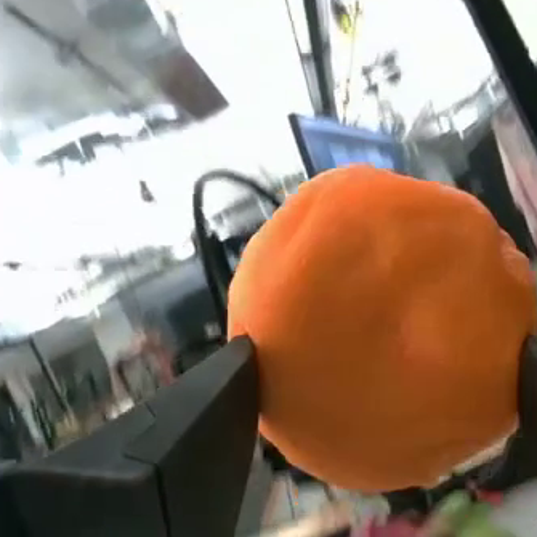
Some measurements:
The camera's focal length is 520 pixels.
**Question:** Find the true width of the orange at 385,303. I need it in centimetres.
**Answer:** around 6.0 cm

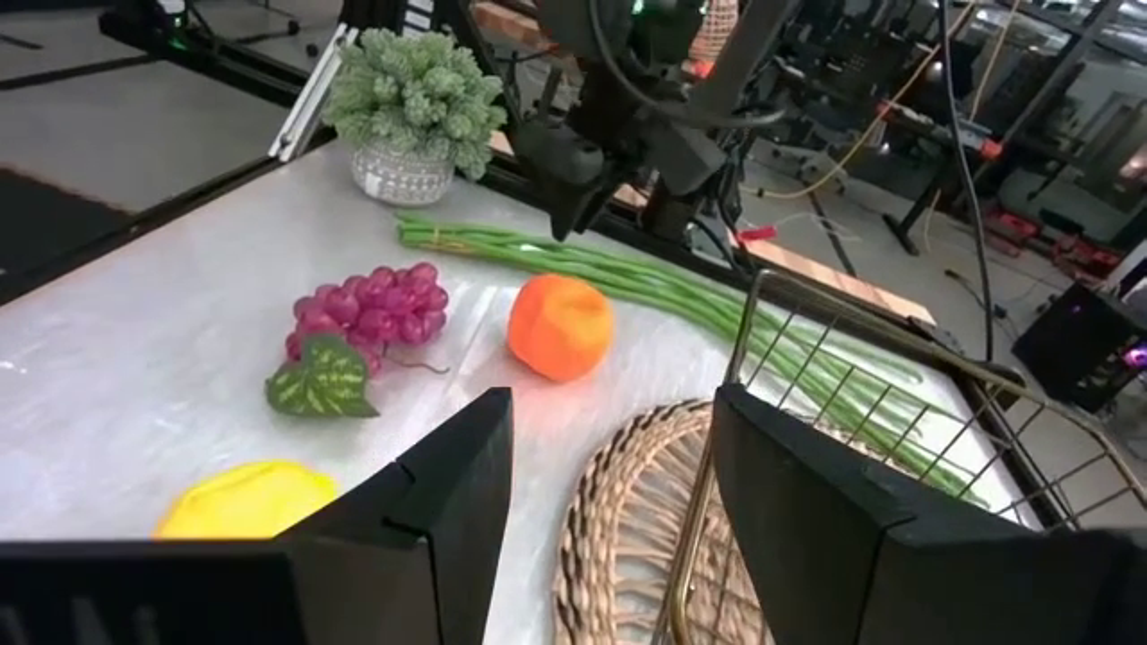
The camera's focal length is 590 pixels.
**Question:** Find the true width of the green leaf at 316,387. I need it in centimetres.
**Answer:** around 5.0 cm

